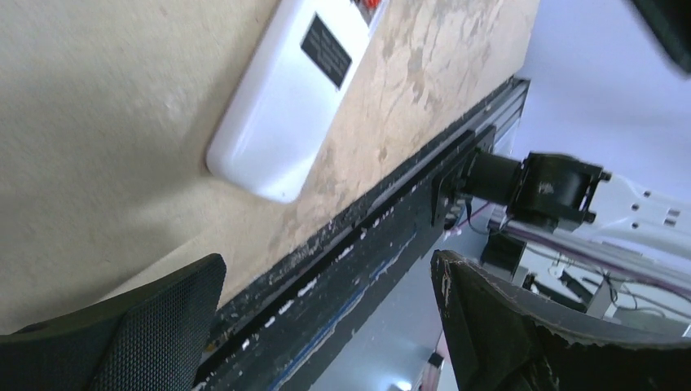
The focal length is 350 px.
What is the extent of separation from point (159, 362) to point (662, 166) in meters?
0.751

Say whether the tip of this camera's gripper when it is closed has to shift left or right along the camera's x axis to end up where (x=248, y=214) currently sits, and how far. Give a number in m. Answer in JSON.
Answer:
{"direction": "left", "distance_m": 0.046}

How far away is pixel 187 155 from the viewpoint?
142 millimetres

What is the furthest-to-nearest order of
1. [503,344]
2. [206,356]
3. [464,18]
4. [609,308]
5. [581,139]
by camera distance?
1. [609,308]
2. [581,139]
3. [464,18]
4. [206,356]
5. [503,344]

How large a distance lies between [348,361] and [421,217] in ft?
0.561

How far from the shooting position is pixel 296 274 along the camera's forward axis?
0.789 feet

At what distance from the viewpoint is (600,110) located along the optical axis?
59.4 cm

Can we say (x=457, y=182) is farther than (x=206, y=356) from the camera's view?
Yes

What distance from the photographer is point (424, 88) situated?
30.2 cm

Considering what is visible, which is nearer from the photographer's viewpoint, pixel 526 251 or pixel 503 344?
pixel 503 344

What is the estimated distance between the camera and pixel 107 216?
0.409ft

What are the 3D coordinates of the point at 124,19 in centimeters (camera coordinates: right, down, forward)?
(-7.1, -5.6, 10.9)

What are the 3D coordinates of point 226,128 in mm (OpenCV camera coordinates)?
(-51, -29, 144)

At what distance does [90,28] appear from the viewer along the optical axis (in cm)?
10.3

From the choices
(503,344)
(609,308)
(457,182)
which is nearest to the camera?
(503,344)

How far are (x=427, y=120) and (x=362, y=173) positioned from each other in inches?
4.28

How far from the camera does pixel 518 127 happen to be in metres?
0.693

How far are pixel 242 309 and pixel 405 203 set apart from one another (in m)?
0.194

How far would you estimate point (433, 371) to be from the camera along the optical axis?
751 mm

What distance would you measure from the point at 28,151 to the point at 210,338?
131mm

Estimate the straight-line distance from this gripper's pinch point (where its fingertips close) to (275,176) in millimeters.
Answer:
46

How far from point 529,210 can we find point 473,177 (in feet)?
0.258

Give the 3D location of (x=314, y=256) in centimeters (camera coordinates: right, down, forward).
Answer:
(-2.6, 4.1, 25.1)

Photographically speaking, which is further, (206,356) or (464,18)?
(464,18)

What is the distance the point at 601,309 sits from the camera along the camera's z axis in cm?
75.6

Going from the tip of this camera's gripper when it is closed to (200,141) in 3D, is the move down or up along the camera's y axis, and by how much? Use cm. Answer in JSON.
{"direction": "up", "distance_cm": 4.8}

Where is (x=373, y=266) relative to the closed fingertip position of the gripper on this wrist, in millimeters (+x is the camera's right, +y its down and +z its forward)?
(29, 40, 184)
